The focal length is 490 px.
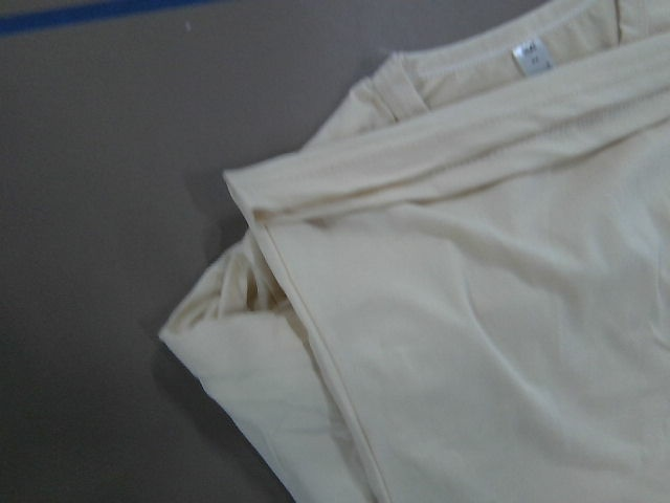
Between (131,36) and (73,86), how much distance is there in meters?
0.038

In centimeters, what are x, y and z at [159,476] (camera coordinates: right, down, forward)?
(-7.9, 9.9, 21.8)

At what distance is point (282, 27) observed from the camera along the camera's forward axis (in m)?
0.256

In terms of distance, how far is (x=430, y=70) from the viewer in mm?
260

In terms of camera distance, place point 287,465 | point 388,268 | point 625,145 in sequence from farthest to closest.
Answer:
point 625,145 → point 388,268 → point 287,465

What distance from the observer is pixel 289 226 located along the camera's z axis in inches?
9.15

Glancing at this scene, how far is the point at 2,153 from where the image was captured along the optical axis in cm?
22.7

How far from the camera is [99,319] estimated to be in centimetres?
22.3

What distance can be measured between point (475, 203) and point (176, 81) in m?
0.164

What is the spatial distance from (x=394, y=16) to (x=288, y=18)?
0.190 ft

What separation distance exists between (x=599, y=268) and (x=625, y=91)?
10.3cm

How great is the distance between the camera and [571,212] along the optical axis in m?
0.257

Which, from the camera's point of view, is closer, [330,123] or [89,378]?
[89,378]

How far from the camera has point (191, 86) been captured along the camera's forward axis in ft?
0.801

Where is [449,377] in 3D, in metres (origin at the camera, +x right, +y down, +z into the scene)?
(0.054, 0.058, 0.230)

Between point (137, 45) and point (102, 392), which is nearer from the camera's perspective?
point (102, 392)

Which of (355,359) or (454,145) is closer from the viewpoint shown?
(355,359)

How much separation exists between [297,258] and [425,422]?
96mm

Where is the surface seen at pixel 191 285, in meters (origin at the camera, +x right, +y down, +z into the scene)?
(-0.069, 0.015, 0.232)

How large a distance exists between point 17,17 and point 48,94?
0.142 ft

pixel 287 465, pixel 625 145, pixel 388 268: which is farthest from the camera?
pixel 625 145

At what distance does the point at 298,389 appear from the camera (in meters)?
0.206

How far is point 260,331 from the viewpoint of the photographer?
21.0cm
